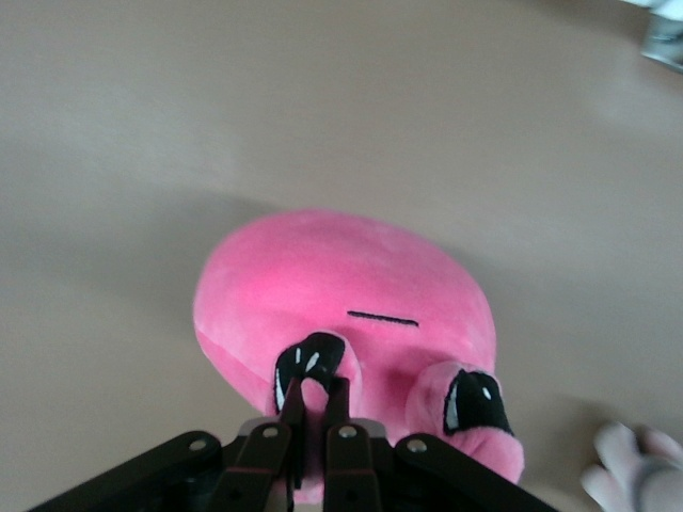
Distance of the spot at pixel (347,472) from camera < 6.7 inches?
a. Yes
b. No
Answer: a.
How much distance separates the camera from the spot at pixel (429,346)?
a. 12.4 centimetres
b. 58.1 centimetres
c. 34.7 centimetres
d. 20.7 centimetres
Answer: d.
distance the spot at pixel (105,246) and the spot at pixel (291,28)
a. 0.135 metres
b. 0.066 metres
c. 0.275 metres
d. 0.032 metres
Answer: c.
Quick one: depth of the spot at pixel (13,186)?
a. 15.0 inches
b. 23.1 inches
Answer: a.
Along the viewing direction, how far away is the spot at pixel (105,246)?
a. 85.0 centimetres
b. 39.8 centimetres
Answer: b.
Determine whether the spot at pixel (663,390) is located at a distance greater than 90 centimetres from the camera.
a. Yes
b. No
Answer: b.
